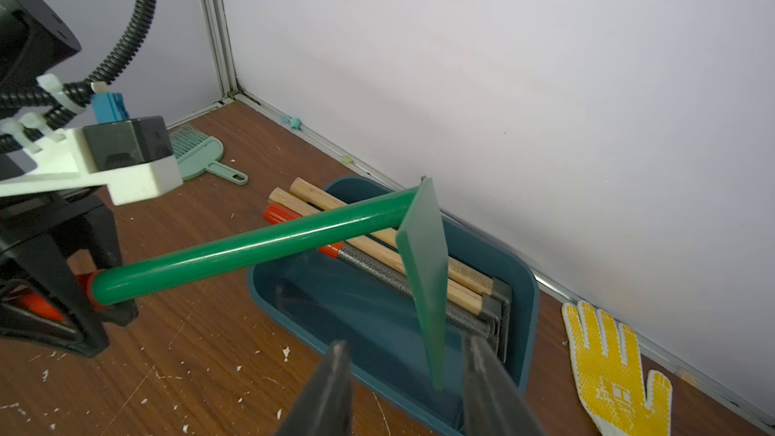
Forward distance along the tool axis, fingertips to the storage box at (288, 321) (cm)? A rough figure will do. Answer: 21 centimeters
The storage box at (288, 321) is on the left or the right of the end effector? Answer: left
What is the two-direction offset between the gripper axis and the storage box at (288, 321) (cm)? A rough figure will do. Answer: left: 14 centimeters, down: 23 centimeters
